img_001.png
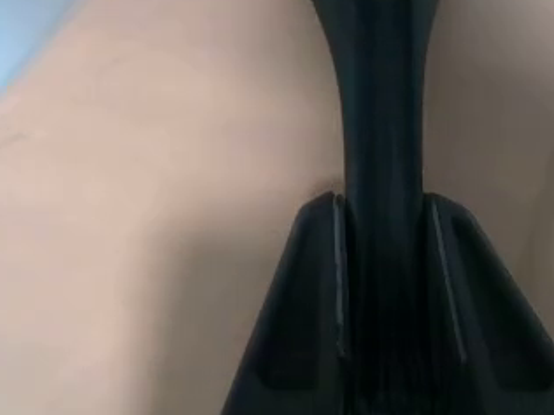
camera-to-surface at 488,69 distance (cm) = 15.5
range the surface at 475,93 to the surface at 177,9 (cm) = 8.5
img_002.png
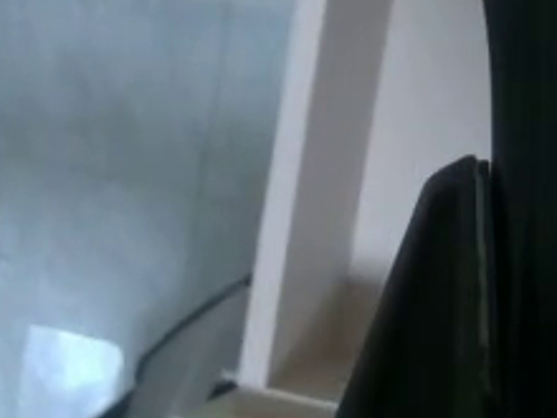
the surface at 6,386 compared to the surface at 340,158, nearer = surface at 340,158
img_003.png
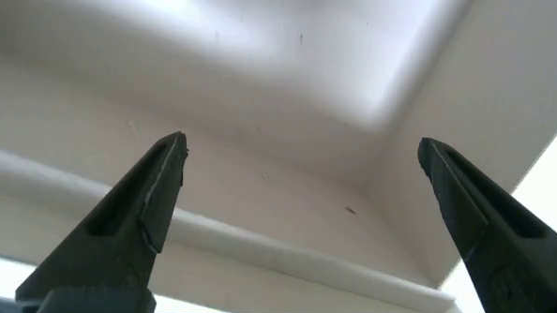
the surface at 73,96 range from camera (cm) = 22.3
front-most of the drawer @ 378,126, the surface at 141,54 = surface at 141,54
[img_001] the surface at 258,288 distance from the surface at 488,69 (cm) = 8.7
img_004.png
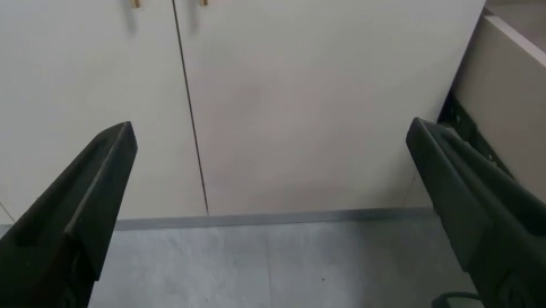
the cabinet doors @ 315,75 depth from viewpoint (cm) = 55.0
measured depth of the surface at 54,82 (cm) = 49.9
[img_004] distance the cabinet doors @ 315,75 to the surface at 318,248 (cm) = 42.9
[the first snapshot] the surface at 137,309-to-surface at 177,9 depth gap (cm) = 2.5
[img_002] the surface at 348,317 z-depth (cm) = 63.4
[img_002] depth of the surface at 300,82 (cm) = 50.2
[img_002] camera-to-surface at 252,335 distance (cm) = 51.7
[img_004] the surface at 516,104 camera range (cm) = 49.6
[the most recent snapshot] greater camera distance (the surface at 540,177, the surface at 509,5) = surface at 509,5
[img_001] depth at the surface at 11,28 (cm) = 15.5
